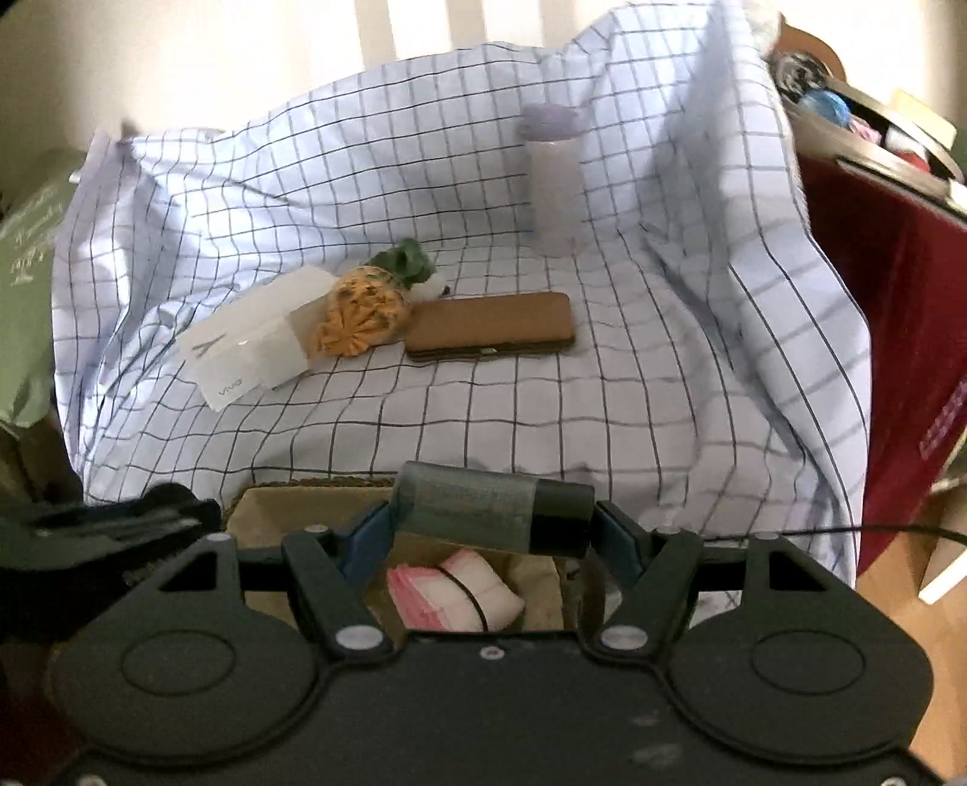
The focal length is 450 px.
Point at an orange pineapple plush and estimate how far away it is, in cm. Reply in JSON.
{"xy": [363, 309], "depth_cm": 39.6}
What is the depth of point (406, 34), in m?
0.460
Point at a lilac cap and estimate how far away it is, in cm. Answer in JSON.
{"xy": [551, 123], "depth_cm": 42.1}
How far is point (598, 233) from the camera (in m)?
0.547
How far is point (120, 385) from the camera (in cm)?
39.8
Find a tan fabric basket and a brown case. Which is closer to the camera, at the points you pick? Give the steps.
Tan fabric basket: pixel (303, 508), depth ≈ 30.8 cm
Brown case: pixel (493, 327), depth ≈ 39.3 cm
Compare the depths: 30.8 < 39.3
Answer: tan fabric basket
